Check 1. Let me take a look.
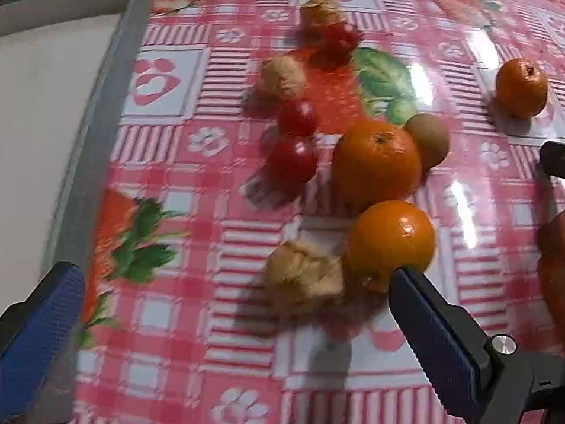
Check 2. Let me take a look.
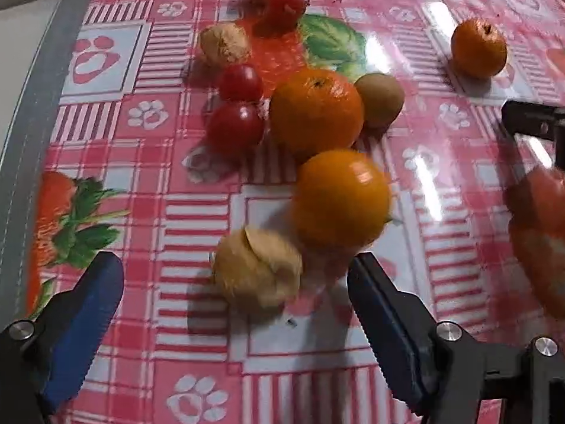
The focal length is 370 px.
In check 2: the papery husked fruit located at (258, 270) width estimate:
1.1 inches.
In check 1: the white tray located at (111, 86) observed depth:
7.2 inches.
